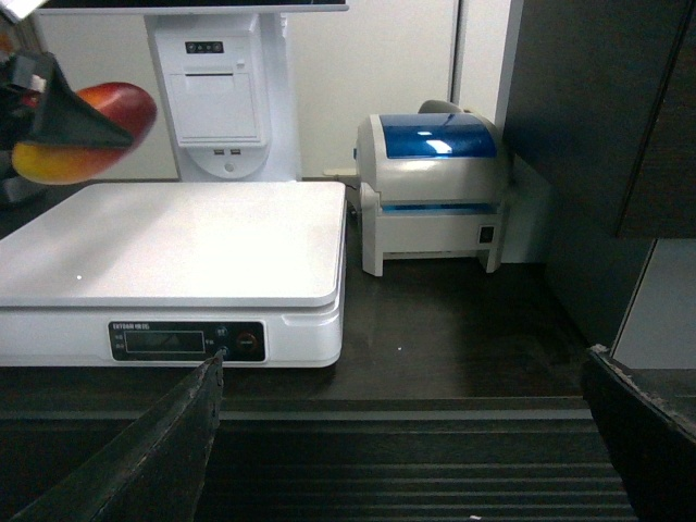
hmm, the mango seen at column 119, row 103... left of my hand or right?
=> left
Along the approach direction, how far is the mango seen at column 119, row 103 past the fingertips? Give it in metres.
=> 0.281
